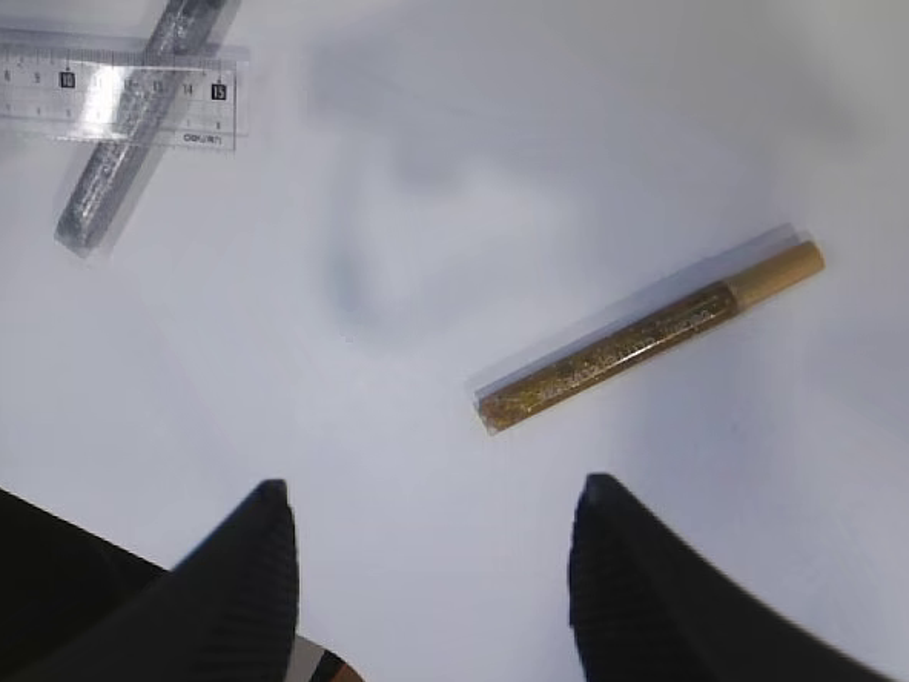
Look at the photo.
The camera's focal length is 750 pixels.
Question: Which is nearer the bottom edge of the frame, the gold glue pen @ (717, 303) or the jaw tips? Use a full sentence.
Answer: The jaw tips are closer to the bottom edge than the gold glue pen @ (717, 303).

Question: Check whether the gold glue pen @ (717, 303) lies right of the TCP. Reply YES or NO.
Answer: YES

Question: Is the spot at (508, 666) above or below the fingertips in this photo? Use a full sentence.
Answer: In the photo, the spot at (508, 666) is below the fingertips.

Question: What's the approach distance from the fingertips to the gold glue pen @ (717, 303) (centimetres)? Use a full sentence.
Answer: Looking down the gripper's axis, the fingertips are behind the gold glue pen @ (717, 303) by 14.2 centimetres.

